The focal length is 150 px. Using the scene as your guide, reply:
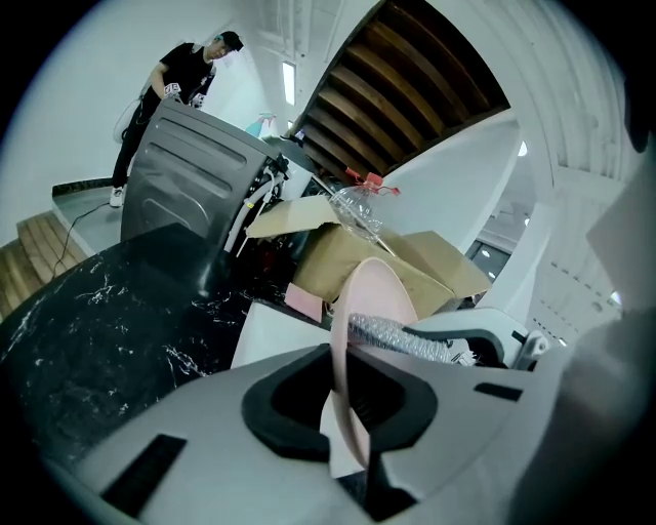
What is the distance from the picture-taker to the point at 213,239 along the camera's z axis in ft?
1.455

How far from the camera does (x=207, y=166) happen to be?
34.7 cm

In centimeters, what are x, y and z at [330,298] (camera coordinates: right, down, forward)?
(0.0, 10.8, 47.8)

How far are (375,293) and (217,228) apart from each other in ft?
1.691

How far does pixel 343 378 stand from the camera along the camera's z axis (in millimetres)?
90

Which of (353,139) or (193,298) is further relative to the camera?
(353,139)

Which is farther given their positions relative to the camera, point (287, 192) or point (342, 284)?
point (287, 192)

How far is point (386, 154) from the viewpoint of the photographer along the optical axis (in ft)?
5.058

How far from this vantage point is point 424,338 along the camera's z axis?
0.370ft

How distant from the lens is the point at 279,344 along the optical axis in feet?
0.852

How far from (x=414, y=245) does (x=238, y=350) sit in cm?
96.7

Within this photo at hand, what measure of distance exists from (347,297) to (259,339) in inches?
8.33

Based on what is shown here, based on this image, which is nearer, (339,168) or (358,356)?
(358,356)

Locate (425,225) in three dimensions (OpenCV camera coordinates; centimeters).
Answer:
(73.4, -30.5, 106.8)

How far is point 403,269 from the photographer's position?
443 millimetres

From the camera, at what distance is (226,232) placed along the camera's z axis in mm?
445

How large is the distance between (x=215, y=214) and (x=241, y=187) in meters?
0.123
